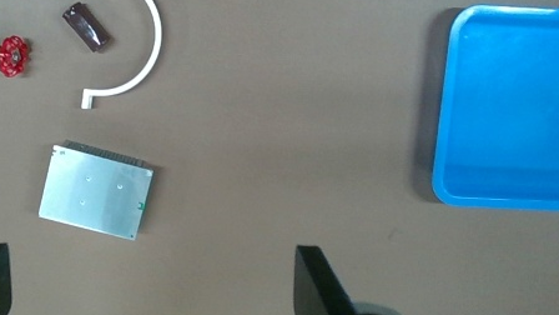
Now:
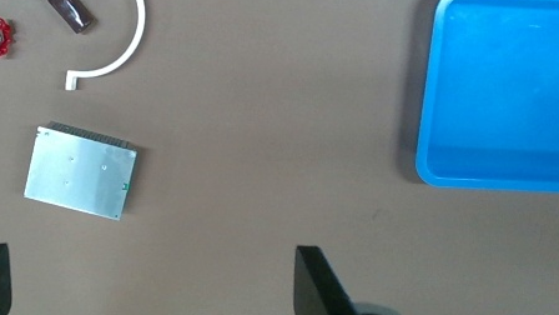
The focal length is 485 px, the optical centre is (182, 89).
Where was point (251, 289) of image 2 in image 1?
[266, 309]
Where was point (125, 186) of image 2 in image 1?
[141, 206]
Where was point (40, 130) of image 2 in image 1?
[56, 149]
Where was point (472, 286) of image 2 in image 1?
[489, 307]
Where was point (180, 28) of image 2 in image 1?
[196, 46]
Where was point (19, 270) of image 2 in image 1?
[31, 291]
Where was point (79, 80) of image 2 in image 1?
[95, 99]
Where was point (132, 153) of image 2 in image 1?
[149, 172]
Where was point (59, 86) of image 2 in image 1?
[75, 105]
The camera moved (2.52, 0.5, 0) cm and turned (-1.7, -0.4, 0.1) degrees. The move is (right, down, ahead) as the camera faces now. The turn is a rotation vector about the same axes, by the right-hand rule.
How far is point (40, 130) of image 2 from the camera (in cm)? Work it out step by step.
Same point in image 1: (56, 149)
Lens distortion: small
Corrected for the turn = (56, 149) rotated by (1.7, 0.4, -0.1) degrees = (60, 135)
Shift in x = 60 - 40 = 20 px
Pixels from centre = 60 - 182 = -122 px
Depth = (focal length * move right - pixels from centre * move ahead) / shift = (485 * 2.52 - (-122) * 0) / 20 = (1222.2 - 0) / 20 = 1222.2 / 20 = 61.1 cm
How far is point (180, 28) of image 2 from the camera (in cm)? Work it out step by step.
Same point in image 1: (196, 46)
Lens distortion: small
Corrected for the turn = (196, 46) rotated by (1.7, 0.4, -0.1) degrees = (199, 31)
Shift in x = 199 - 180 = 19 px
Pixels from centre = 199 - 182 = 17 px
Depth = (focal length * move right - pixels from centre * move ahead) / shift = (485 * 2.52 - 17 * 0) / 19 = (1222.2 - 0) / 19 = 1222.2 / 19 = 64.3 cm
